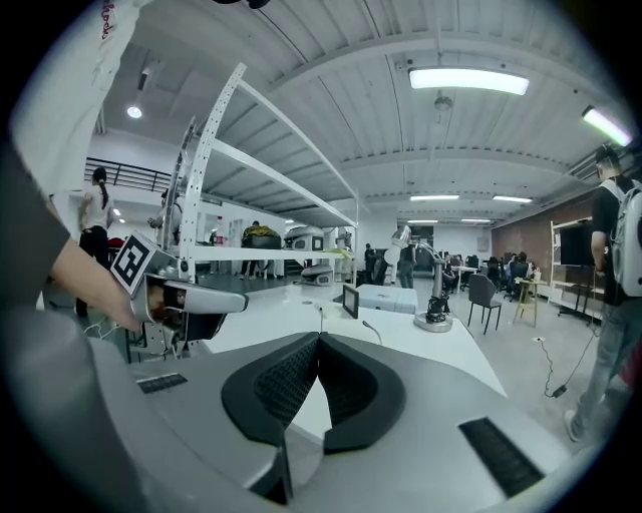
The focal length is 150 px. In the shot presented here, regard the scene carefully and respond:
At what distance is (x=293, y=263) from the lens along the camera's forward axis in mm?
4746

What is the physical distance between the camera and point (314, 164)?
1.280 metres

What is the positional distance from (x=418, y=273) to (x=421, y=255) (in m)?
0.613

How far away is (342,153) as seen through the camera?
2500mm

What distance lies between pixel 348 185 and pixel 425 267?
4576mm

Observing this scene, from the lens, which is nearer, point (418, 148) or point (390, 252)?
point (390, 252)

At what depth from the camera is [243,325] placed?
0.466 meters

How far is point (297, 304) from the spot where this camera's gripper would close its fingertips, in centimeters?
66.7

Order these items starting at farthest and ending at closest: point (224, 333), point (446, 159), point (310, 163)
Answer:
point (446, 159) → point (310, 163) → point (224, 333)

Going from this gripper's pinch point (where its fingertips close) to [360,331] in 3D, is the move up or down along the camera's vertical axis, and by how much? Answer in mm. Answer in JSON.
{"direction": "down", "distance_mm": 199}

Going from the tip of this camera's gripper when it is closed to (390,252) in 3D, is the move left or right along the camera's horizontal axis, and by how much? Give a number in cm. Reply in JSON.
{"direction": "right", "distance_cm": 21.9}

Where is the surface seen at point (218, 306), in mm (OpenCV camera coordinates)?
(-126, 60, 158)

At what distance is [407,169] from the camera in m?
2.708

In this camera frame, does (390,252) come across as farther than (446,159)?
No

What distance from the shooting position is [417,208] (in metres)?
4.321

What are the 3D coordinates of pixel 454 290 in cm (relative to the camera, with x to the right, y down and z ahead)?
(376.4, 95.1, 341.0)

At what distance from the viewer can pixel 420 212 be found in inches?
172.12

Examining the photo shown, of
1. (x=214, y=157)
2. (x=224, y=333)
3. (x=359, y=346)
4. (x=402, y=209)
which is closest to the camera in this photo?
(x=359, y=346)

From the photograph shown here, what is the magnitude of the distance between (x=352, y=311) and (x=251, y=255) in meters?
0.489

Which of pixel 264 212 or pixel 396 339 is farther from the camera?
pixel 264 212

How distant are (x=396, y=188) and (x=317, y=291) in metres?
3.688

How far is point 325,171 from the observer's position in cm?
141.1

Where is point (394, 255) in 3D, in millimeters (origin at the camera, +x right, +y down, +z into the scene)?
(222, -2, 433)

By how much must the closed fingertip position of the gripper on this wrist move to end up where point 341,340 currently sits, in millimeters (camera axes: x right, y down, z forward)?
(21, 6, -9)

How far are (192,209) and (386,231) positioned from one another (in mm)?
4880

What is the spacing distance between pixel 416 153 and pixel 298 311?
9.970 feet

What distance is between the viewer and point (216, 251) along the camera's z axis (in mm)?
484
